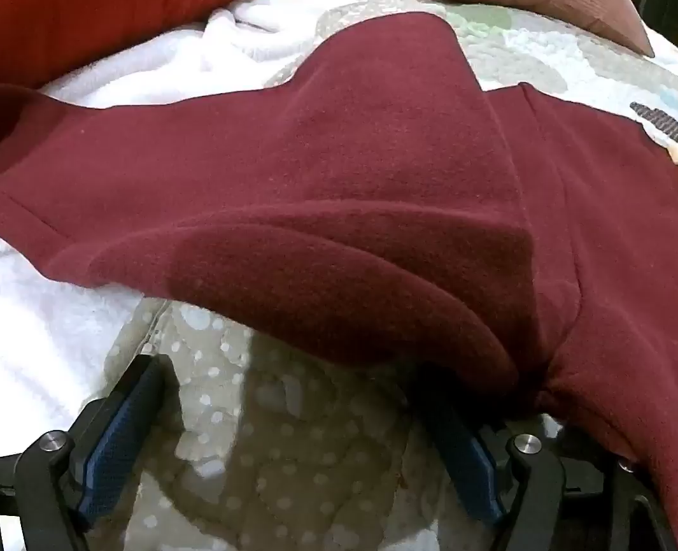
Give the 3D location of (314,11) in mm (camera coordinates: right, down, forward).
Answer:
(-13, -223, 279)

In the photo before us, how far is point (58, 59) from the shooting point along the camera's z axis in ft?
0.550

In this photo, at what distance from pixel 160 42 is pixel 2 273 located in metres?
0.200

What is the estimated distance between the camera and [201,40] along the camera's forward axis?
0.228 meters

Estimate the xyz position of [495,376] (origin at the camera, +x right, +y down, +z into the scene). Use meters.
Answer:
(0.036, 0.023, 0.083)

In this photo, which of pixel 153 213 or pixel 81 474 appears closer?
pixel 81 474

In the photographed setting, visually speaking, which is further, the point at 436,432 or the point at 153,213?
the point at 153,213

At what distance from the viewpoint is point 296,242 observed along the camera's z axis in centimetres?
7.3

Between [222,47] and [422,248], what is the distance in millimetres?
209

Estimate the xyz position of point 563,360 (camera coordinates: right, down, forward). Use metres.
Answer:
(0.063, 0.023, 0.095)

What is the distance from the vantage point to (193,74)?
191mm

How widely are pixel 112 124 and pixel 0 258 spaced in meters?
0.081

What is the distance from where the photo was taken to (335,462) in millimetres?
88

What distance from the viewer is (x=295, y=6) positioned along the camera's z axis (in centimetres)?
28.5

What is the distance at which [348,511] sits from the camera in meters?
0.081

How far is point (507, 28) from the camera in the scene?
0.291m

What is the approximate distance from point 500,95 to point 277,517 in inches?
8.30

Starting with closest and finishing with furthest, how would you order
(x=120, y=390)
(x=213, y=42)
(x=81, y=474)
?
1. (x=81, y=474)
2. (x=120, y=390)
3. (x=213, y=42)

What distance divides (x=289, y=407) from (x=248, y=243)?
0.150ft

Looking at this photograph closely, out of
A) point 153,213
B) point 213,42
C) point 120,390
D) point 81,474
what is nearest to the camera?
point 81,474

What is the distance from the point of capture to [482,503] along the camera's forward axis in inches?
2.65

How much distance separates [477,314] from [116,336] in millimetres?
97
